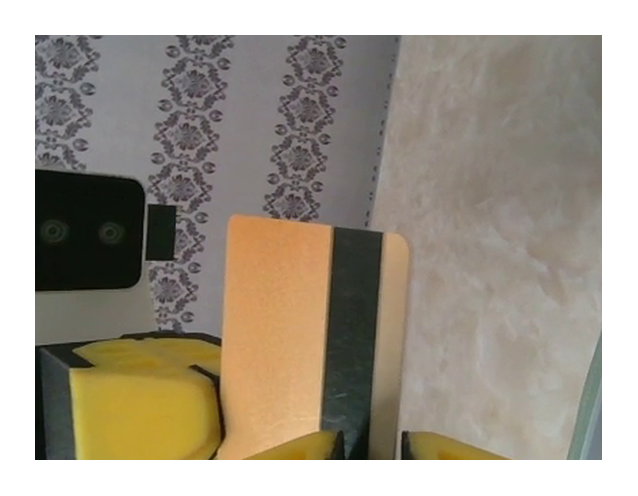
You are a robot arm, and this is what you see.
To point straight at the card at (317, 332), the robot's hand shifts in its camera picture up.
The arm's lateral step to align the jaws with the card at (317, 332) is 1.1 cm to the left.
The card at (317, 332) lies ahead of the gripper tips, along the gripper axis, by 1.6 cm.
